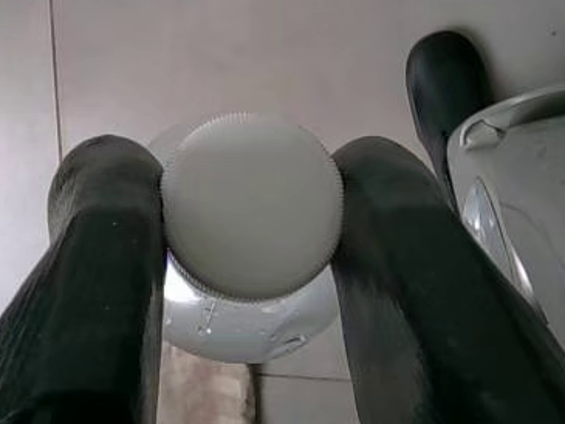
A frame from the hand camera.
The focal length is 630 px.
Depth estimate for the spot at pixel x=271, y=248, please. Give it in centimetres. 8.6 centimetres
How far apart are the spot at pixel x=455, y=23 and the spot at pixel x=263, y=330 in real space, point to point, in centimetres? 54.5 centimetres
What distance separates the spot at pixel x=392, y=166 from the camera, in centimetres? 9.1 centimetres
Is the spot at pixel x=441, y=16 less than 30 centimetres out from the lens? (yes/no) no
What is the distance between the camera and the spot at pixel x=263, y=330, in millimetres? 124 millimetres
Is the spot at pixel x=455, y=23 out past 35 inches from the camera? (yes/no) no
